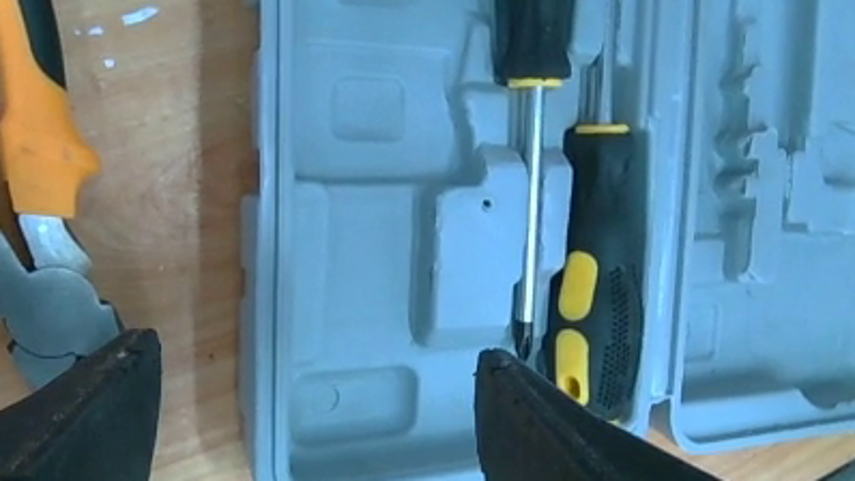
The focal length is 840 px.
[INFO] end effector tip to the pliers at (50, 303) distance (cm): 6.5
